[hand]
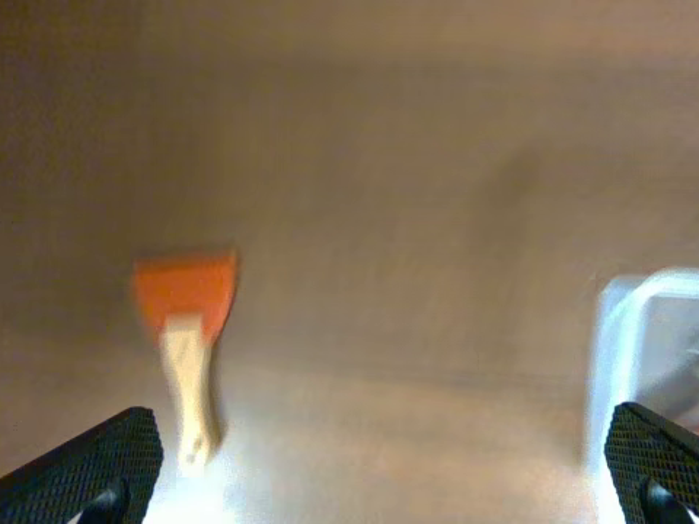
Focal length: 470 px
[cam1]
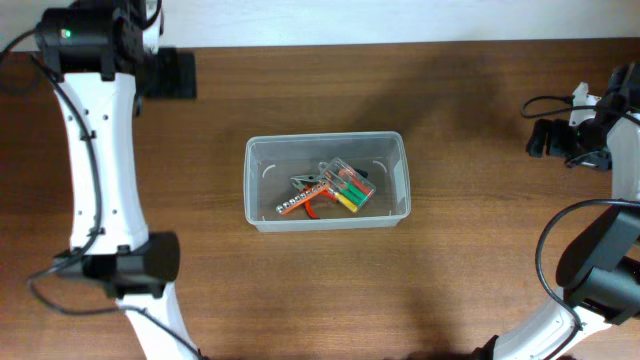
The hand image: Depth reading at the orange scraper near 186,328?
43.2 cm
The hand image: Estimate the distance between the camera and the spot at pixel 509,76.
37.1 cm
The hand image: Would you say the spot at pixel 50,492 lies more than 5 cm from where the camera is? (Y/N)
Y
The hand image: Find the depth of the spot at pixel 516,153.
37.2 cm
